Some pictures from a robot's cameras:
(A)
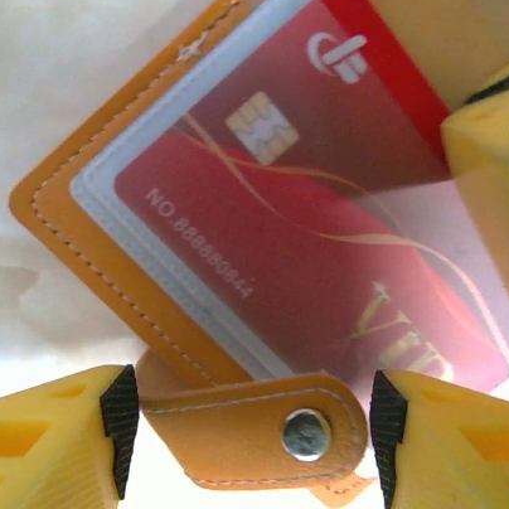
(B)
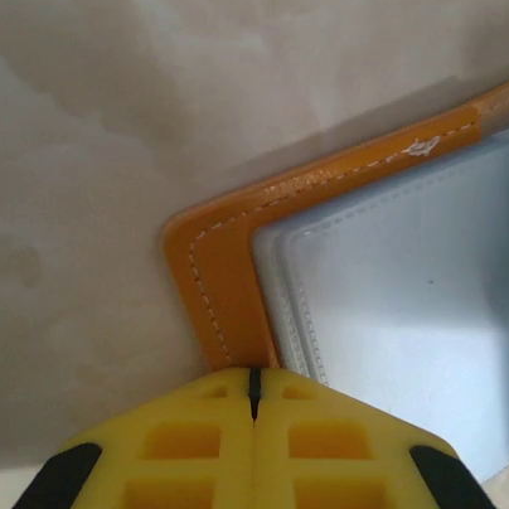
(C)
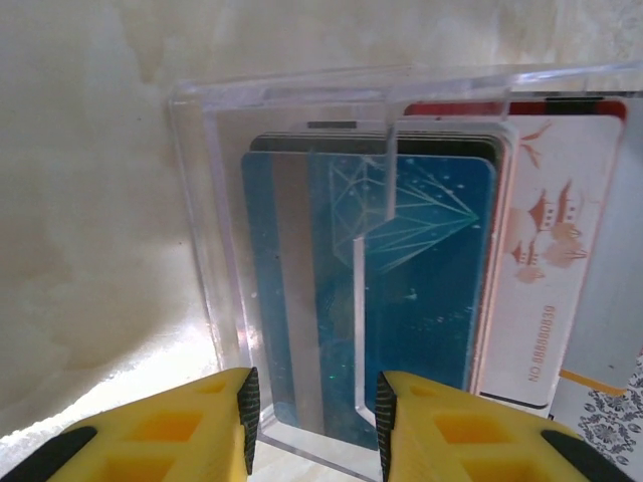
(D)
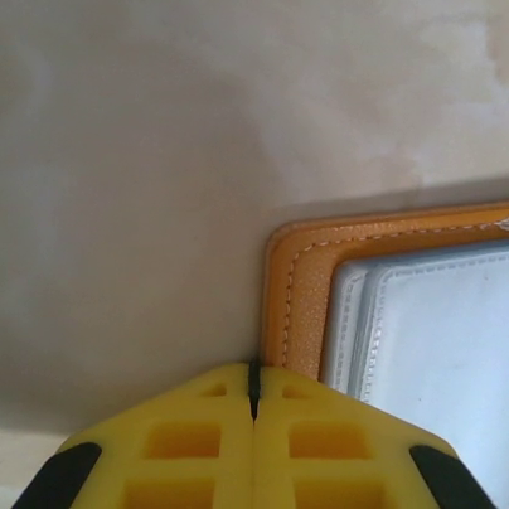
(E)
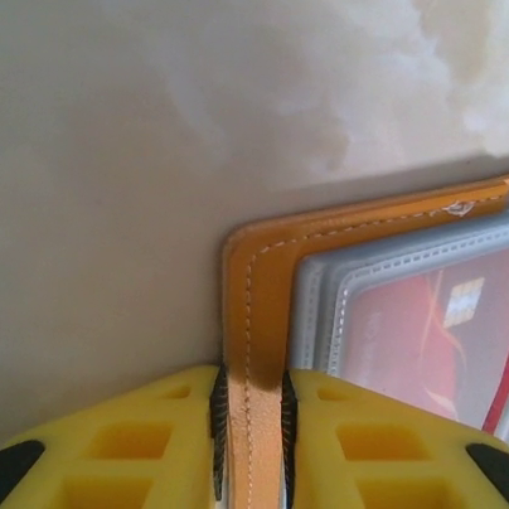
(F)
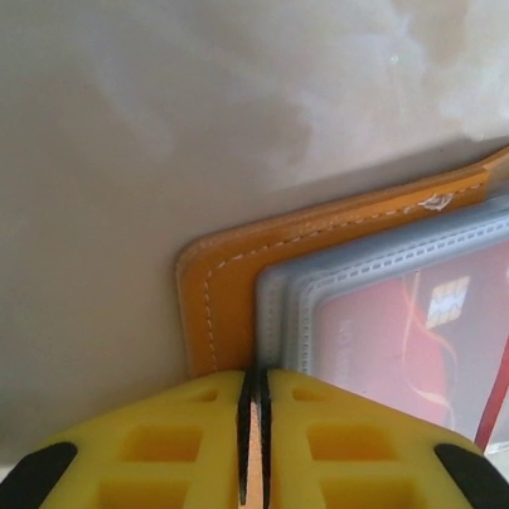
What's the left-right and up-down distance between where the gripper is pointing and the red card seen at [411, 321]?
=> right 29 millimetres, up 13 millimetres
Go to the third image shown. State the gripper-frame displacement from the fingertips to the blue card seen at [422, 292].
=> right 23 millimetres, up 24 millimetres, forward 5 millimetres
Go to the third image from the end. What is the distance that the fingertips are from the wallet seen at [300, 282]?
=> 26 millimetres
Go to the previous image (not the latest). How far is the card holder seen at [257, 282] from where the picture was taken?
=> 82 millimetres
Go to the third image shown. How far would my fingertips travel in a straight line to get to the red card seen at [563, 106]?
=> 89 millimetres
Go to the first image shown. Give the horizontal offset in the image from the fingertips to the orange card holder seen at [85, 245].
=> left 32 millimetres
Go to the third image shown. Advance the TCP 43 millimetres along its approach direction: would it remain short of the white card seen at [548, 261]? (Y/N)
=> N
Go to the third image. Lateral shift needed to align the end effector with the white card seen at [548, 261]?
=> right 59 millimetres
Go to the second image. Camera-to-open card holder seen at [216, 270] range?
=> 80 millimetres
